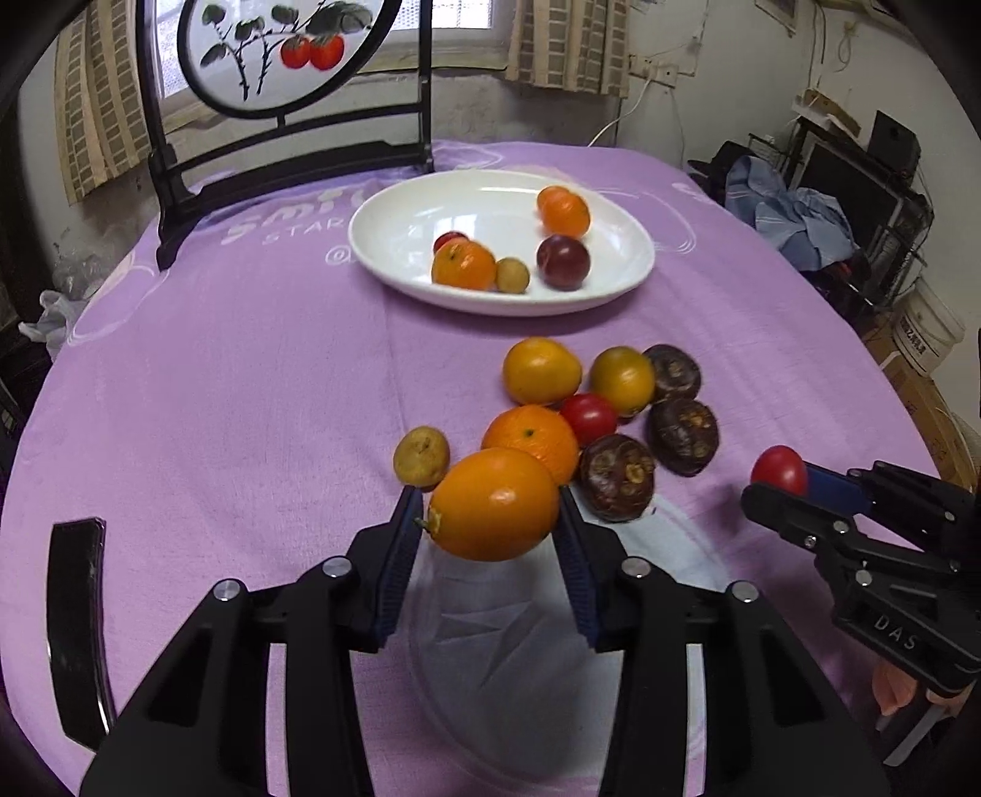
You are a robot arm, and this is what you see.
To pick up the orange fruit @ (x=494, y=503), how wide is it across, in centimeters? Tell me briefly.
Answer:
The orange fruit @ (x=494, y=503) measures 3.7 centimeters across.
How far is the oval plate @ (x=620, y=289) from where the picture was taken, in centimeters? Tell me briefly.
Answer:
The oval plate @ (x=620, y=289) has a depth from the camera of 22.6 centimeters.
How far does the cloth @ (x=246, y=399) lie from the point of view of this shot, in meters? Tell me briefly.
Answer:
The cloth @ (x=246, y=399) is at a depth of 0.199 meters.
